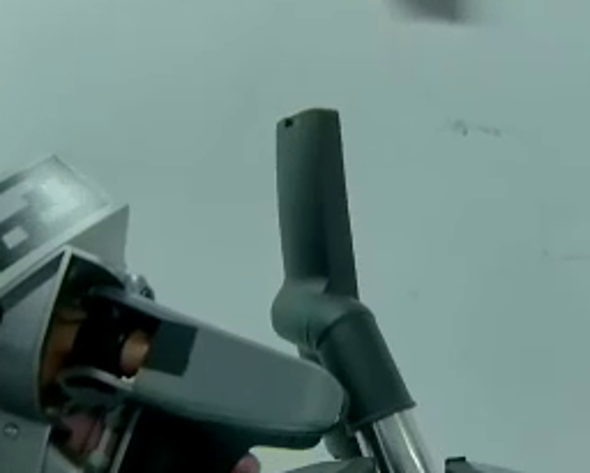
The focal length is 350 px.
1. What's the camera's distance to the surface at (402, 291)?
351 millimeters from the camera.
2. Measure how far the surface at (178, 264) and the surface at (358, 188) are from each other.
~215 millimeters
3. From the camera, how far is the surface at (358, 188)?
I'd estimate 369 millimeters.
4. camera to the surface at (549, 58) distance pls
I'd estimate 340 millimeters.
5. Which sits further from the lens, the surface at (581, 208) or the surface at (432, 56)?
The surface at (432, 56), it's more distant.
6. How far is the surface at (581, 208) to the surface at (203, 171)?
approx 439 millimeters
